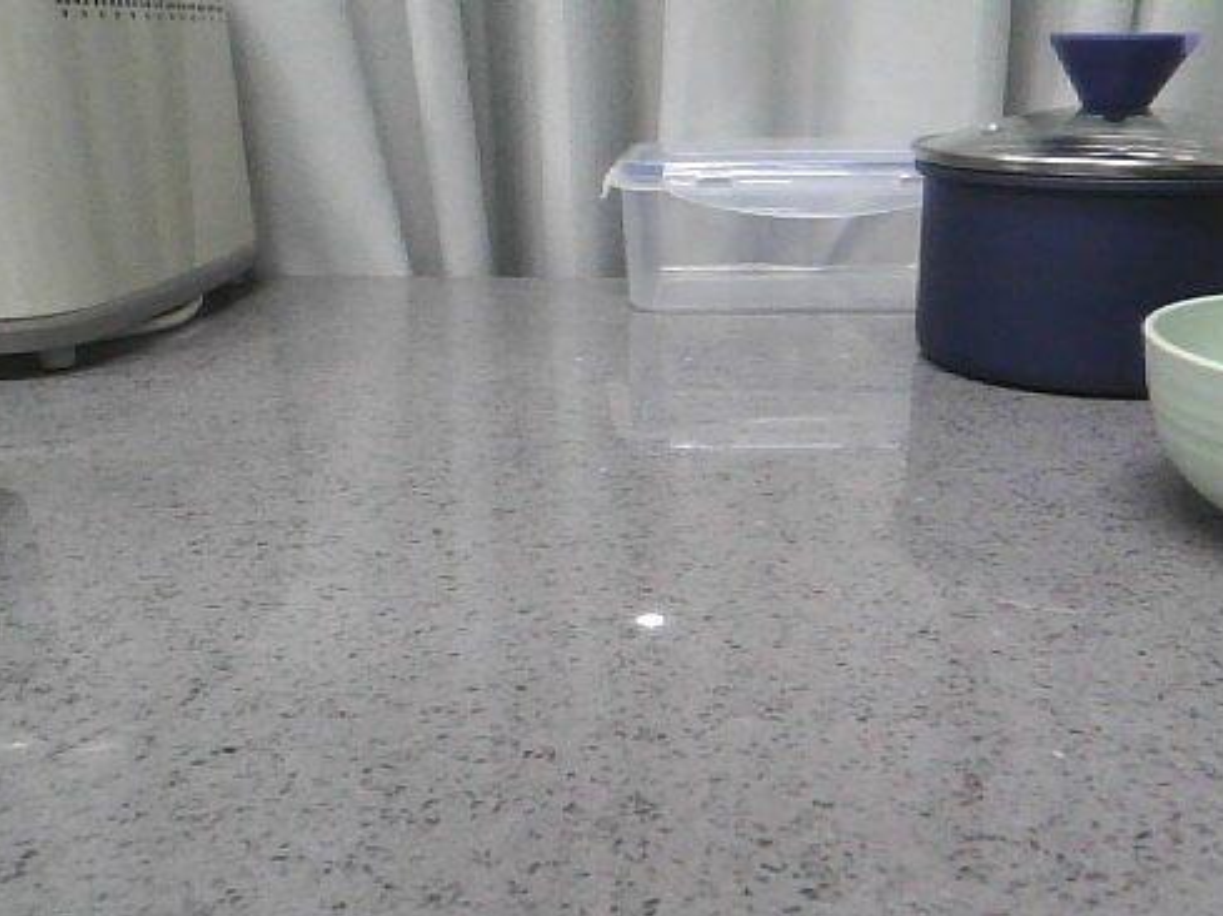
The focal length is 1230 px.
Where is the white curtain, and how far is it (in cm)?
(393, 138), 78.8 cm
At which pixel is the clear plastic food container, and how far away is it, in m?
(659, 186), 0.619 m
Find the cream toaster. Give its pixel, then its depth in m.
(93, 183), 0.519 m
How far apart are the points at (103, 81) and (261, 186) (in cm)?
20.7
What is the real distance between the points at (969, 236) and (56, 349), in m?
0.385
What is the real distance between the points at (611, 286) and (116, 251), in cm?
32.1
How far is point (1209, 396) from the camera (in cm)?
32.3
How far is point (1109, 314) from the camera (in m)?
0.481
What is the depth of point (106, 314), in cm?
53.5
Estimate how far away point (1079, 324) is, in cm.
48.5
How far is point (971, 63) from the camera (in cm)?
70.7
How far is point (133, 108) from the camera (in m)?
0.546
